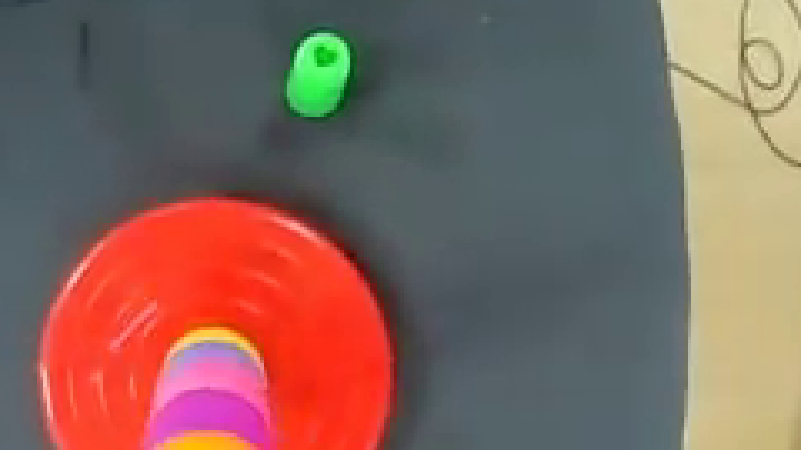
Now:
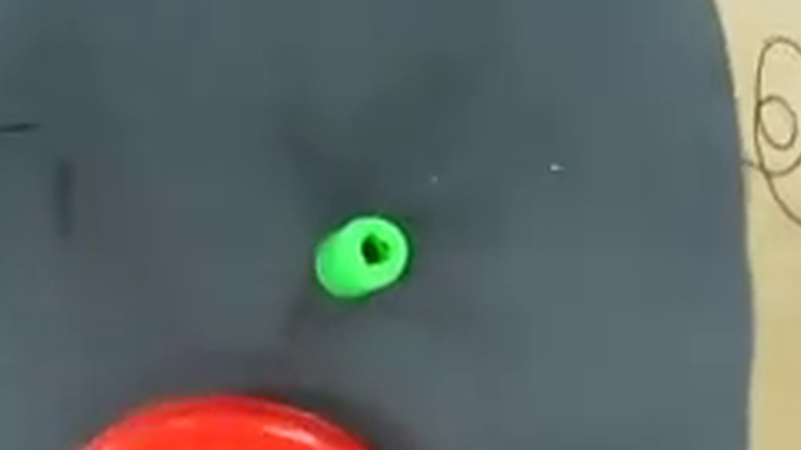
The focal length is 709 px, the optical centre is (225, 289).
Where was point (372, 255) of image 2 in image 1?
[321, 61]
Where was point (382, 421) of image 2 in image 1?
[347, 220]
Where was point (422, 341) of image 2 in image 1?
[379, 154]
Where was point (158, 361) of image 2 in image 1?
[157, 171]
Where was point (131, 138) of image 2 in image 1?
out of view
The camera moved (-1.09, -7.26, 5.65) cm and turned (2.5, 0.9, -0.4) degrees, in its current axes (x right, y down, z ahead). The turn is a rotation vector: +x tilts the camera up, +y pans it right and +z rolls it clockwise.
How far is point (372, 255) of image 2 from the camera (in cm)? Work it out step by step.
In image 1: (321, 61)
Lens distortion: too large to triangulate
Depth ≈ 24.3 cm
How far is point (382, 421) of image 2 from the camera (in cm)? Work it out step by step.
In image 1: (347, 220)
Lens distortion: small
With the camera's turn undone = (347, 220) rotated by (-2.5, -0.9, 0.4) degrees = (336, 252)
Disparity in y = 252 − 421 = -169 px
Pixels from centre = 252 − 289 = -37 px
Depth = (focal length × move down − pixels from centre × move ahead) ÷ disparity = (709 × (-7.26) − (-37) × 5.65) ÷ (-169) = (-5147.34 − (-209.05)) ÷ (-169) = -4938.29 ÷ (-169) = 29.2 cm
